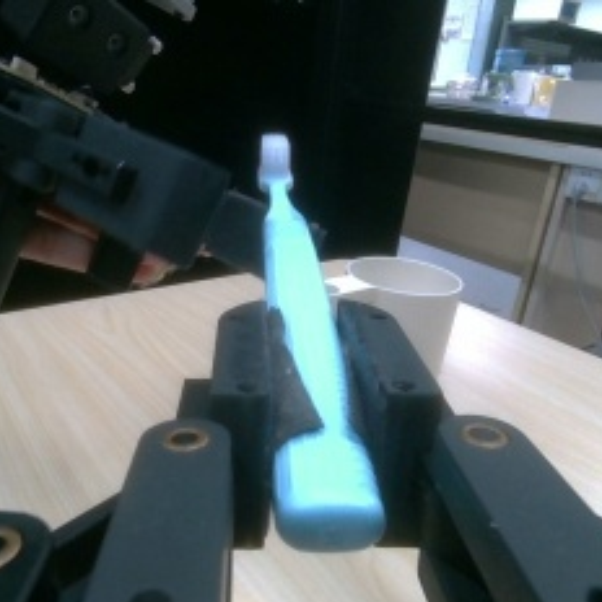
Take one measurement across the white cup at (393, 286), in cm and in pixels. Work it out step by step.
True size ≈ 7.3 cm
Edges: (357, 259), (449, 327)
Apparent size = √((449 - 357)² + (327 - 259)²) = 114 px
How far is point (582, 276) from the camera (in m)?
1.471
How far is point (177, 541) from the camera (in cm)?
5.2
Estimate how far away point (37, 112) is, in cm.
14.9
